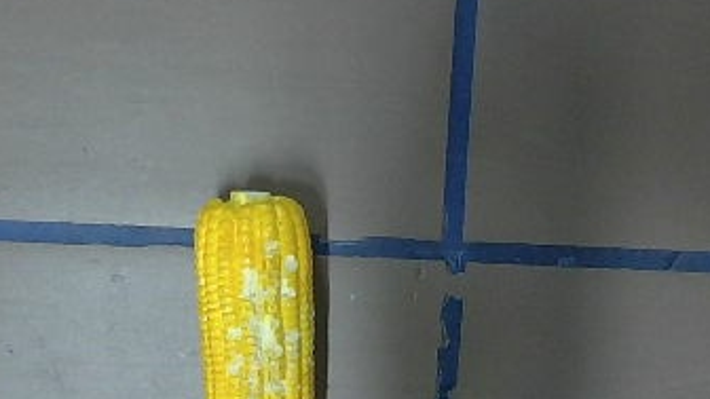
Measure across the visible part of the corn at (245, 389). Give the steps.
Real size ≈ 4.7 cm
Edges: (206, 392), (313, 385)
Apparent size = √((313 - 206)² + (392 - 385)²) = 107 px
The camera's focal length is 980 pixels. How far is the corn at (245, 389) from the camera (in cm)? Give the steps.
Distance from the camera = focal length × real size / apparent size = 980 × 4.7 / 107 = 43.0 cm
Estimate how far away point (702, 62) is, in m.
0.442
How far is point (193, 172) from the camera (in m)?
0.451
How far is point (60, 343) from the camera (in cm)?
46.4
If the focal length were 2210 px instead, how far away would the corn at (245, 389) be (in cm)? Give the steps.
Distance from the camera = focal length × real size / apparent size = 2210 × 4.7 / 107 = 97.1 cm
